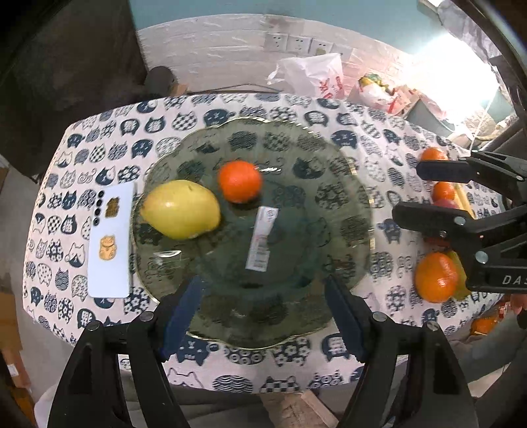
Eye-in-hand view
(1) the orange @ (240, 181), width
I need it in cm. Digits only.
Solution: 4.4
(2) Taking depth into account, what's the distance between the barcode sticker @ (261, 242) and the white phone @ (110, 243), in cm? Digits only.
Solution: 19.5
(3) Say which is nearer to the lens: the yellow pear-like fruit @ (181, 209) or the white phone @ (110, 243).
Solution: yellow pear-like fruit
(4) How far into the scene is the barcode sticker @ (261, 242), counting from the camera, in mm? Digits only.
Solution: 222
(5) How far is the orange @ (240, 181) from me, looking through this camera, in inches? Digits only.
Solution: 7.9
